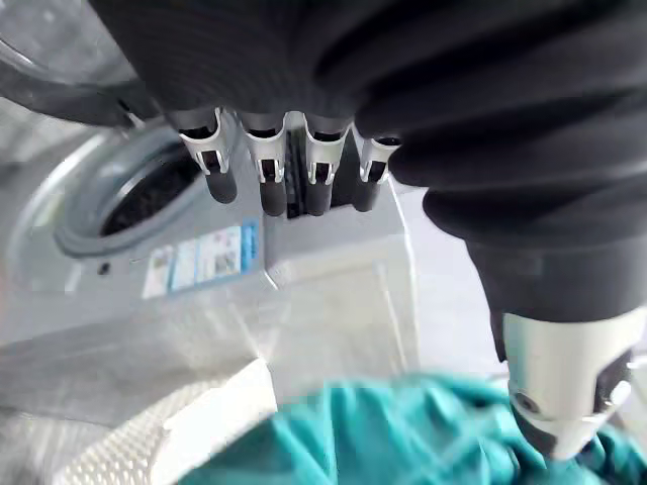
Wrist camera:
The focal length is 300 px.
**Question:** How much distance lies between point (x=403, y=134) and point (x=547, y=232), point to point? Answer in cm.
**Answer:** Best guess: 3.7 cm.

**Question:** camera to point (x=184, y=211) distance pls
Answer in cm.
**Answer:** Looks like 32.3 cm.

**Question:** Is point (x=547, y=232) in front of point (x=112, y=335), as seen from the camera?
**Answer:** Yes.

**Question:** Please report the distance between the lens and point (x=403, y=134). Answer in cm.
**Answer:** Close to 6.8 cm.

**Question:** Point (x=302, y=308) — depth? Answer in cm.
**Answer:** 29.0 cm from the camera.

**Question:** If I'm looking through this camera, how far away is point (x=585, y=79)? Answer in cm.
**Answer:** The camera is 4.5 cm from point (x=585, y=79).

